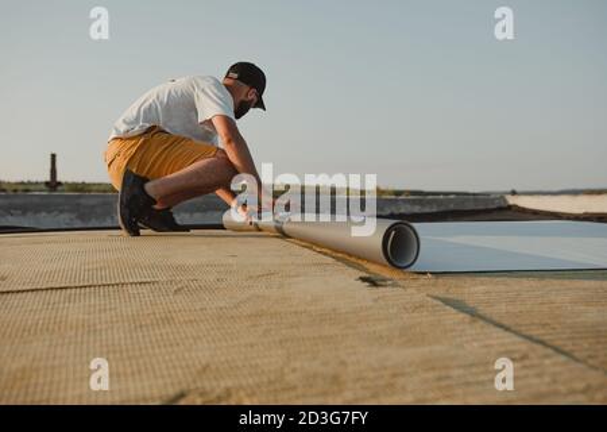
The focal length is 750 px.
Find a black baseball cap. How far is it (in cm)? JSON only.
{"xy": [250, 78], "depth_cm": 340.2}
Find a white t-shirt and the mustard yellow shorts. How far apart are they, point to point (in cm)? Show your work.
White t-shirt: at (178, 110), depth ≈ 345.1 cm
Mustard yellow shorts: at (154, 154), depth ≈ 339.1 cm
Difference across the image ≈ 23.3 cm
Depth difference = 345.1 − 339.1 = 6.0 cm
Total distance = √(difference across the image² + depth difference²) = √(23.3² + 6.0²) = 24.1 cm
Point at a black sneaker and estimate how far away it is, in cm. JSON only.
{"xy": [132, 203], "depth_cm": 338.8}
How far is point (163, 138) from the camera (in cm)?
342.3
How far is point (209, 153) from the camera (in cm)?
344.9
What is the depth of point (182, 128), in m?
3.524
